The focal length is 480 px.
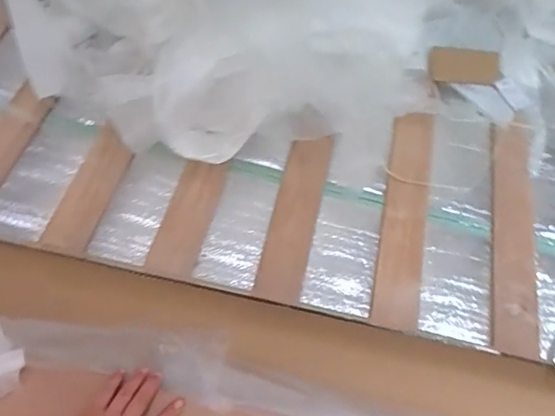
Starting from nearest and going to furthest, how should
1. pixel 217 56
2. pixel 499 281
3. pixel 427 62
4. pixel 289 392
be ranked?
pixel 289 392, pixel 217 56, pixel 499 281, pixel 427 62

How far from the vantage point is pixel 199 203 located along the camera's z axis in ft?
2.897

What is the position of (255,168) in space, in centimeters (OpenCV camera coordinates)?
(-4.2, -7.7, 93.3)

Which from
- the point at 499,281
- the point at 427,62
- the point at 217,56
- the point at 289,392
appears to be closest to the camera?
the point at 289,392

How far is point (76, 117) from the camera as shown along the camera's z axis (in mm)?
940

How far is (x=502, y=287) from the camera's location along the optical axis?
84.7 centimetres

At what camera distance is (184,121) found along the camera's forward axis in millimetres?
838

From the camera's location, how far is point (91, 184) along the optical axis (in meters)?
0.882

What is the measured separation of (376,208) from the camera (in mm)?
899

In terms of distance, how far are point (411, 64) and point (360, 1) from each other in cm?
16.3

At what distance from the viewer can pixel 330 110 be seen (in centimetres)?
88.7

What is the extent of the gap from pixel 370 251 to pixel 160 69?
1.575ft

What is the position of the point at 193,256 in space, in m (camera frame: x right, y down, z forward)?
(-0.149, 0.086, 0.850)

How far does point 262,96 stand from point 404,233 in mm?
358

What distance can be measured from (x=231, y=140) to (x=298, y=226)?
7.70 inches

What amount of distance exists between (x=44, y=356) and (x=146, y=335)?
133 millimetres

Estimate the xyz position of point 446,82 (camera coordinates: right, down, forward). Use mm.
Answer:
(355, -265, 1005)

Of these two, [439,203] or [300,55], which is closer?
[300,55]

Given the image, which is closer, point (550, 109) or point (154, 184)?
point (154, 184)

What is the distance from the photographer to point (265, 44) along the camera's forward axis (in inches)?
30.79

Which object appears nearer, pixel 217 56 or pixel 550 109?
pixel 217 56

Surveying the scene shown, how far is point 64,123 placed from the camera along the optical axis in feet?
3.126

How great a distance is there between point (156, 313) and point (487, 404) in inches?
18.88
